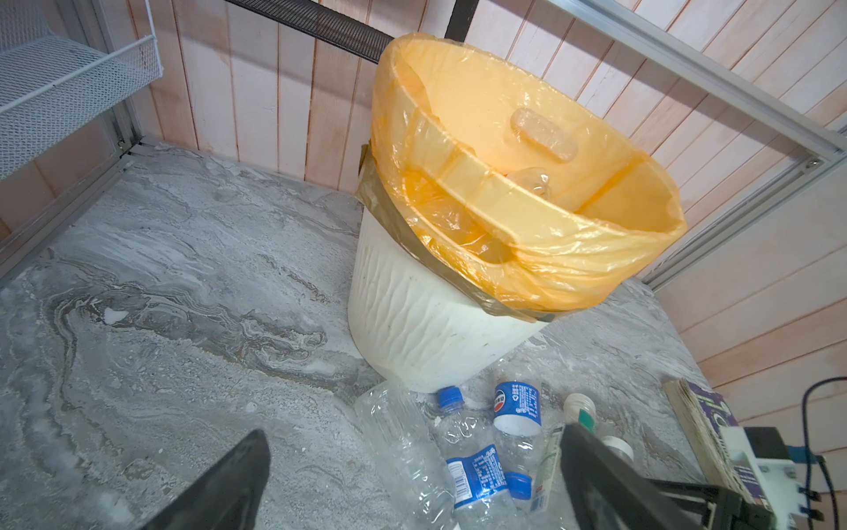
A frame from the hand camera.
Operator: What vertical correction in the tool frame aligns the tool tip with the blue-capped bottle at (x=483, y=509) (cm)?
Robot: Down: 24 cm.
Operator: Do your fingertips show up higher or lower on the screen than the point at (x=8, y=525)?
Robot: Higher.
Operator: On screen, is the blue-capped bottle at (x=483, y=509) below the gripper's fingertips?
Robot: Yes.
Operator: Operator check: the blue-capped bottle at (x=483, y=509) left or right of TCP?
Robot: Right.
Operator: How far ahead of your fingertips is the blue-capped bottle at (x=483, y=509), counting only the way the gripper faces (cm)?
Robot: Around 11 cm.
